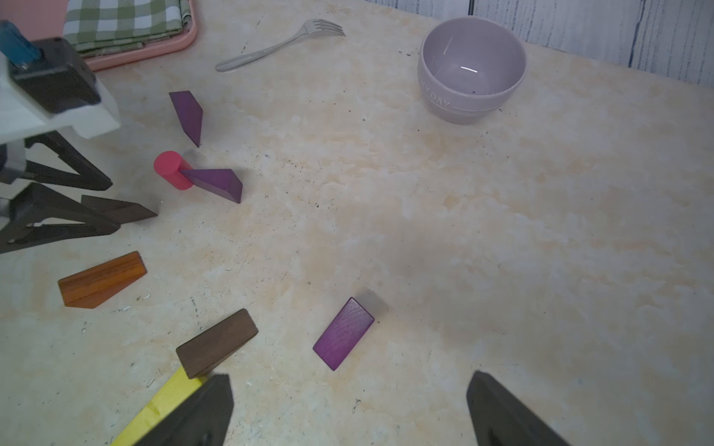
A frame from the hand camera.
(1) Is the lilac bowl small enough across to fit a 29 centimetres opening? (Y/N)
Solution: Y.
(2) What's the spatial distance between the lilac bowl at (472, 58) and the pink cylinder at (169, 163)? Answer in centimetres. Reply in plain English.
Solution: Straight-line distance, the lilac bowl at (472, 58) to the pink cylinder at (169, 163): 36.7 centimetres.
